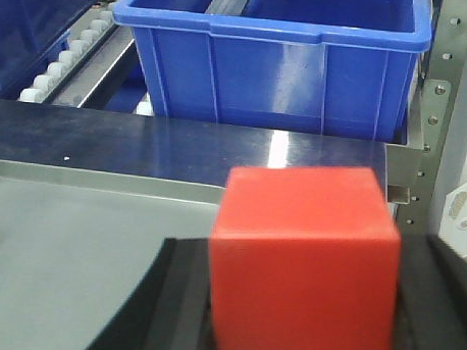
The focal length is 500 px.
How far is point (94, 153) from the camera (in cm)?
55.9
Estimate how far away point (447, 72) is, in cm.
69.9
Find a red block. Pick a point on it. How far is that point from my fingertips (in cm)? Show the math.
Where the fingertips would meet: at (300, 260), depth ≈ 12.0 cm
Red block: at (305, 240), depth ≈ 8.4 cm
Ahead = object depth - fingertip depth = 8.4 - 12.0 = -3.6 cm
Right of the fingertips ≈ 0.1 cm
Down from the fingertips ≈ -1.2 cm
Distance = sqrt(ahead^2 + right^2 + down^2) = sqrt((-3.6)^2 + 0.1^2 + (-1.2)^2) = 3.8 cm
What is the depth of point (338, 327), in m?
0.09
